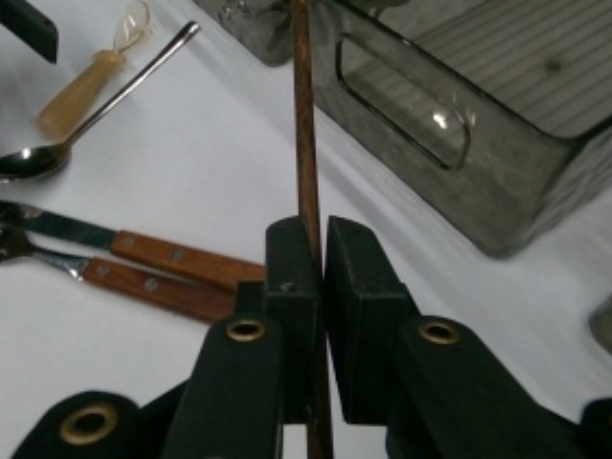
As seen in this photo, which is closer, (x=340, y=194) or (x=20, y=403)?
(x=20, y=403)

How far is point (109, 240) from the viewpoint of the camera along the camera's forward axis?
231 mm

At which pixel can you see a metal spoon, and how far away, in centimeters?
[83, 122], 28.8 centimeters

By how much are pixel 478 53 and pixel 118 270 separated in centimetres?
25.0

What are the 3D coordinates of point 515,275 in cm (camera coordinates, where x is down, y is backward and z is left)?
(2.0, -21.7, -9.1)

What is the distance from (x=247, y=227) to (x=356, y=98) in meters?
0.086

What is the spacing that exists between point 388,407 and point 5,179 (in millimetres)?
247

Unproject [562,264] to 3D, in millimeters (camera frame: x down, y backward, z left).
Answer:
(15, -218, -113)

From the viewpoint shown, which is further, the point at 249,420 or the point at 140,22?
the point at 140,22

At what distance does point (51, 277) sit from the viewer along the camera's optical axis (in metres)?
0.228

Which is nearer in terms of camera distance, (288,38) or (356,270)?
(356,270)

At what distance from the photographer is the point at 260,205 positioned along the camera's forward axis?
0.807 ft

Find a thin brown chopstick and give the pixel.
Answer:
[303,98]

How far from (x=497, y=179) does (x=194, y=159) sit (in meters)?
0.160

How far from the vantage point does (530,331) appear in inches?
7.96

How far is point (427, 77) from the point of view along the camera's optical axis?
189mm

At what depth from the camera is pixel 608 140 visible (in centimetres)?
17.2

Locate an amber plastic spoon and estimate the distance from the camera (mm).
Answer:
(92, 66), 301 mm

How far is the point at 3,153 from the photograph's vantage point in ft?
0.920

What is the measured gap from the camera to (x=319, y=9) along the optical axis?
0.226m
